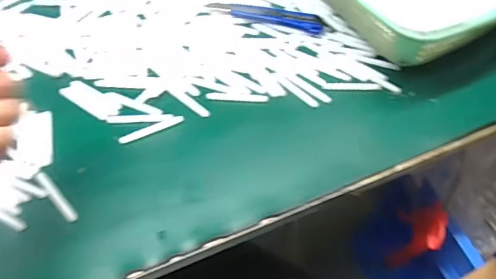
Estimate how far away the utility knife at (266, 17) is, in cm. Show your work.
Edges: (209, 4), (325, 29)
True size parallel to the image plane ≈ 13.7 cm
Apparent size = √((325 - 209)² + (29 - 4)²) = 119 px
Focal length ≈ 440 px
Depth = focal length · true size / apparent size = 440 · 13.7 / 119 = 50.7 cm
